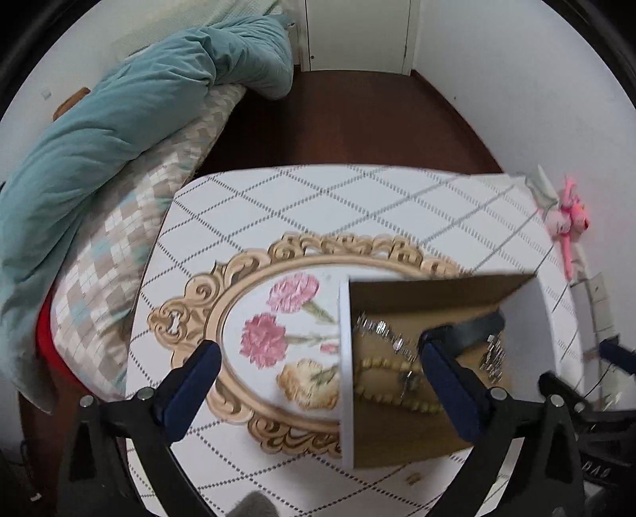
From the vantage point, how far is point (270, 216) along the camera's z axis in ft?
0.88

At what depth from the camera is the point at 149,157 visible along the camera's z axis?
31.2cm

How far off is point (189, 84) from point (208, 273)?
1.149 ft

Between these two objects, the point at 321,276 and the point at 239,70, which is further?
the point at 239,70

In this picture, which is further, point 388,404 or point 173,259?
point 173,259

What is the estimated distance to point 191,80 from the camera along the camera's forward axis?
0.29 m

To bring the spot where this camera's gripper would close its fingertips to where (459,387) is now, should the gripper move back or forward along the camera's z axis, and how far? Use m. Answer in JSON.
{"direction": "back", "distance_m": 0.061}

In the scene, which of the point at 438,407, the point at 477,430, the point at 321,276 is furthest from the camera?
the point at 321,276

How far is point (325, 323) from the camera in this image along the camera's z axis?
213 millimetres

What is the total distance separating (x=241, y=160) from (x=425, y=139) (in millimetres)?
916

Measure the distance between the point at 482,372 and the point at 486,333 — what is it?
0.221 ft

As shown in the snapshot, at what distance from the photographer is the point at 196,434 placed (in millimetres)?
166

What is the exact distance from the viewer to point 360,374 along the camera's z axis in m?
0.19

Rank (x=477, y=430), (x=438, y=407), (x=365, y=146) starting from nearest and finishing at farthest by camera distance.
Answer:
(x=477, y=430) < (x=438, y=407) < (x=365, y=146)

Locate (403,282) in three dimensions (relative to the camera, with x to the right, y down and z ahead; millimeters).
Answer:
(56, 8, 157)

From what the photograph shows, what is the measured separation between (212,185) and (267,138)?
0.93 m

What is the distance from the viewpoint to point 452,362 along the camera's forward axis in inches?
3.25

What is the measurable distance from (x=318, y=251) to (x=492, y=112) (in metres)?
1.24

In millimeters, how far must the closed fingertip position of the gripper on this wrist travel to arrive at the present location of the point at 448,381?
73

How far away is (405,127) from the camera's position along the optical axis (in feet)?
3.56

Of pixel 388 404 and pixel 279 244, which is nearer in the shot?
pixel 388 404

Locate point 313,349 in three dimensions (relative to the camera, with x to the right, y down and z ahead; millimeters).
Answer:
(-6, 68, 203)

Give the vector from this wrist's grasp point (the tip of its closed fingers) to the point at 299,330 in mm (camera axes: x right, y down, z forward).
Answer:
(-18, 18, 80)

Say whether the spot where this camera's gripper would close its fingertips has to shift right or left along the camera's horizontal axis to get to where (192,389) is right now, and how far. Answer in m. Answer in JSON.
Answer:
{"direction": "left", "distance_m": 0.048}

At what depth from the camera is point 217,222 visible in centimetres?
26.7

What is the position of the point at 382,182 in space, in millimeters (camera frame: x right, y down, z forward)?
(78, -111, 286)

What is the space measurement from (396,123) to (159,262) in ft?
4.28
